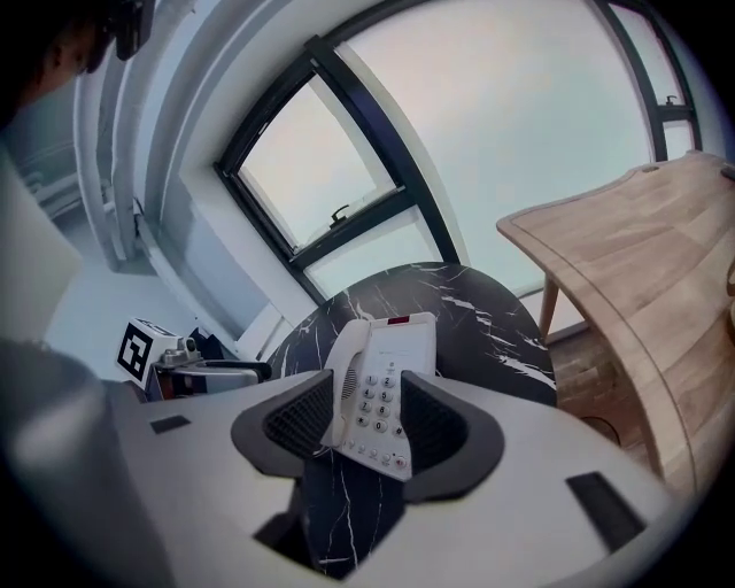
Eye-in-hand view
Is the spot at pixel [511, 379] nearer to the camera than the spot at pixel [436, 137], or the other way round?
the spot at pixel [511, 379]
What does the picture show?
A fisheye view of a gripper reaching over a white desk phone on a dark marbled round table, with windows and a wooden table nearby.
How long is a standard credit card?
About 8.6 cm
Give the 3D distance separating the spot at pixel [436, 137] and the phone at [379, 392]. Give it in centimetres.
approx. 92.4 centimeters
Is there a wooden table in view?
Yes, there is a wooden table on the right.
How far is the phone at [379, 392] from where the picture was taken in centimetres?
approx. 20.5 centimeters
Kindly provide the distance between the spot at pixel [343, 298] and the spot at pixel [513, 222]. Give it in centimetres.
approx. 59.8 centimeters
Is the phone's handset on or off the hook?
On the hook
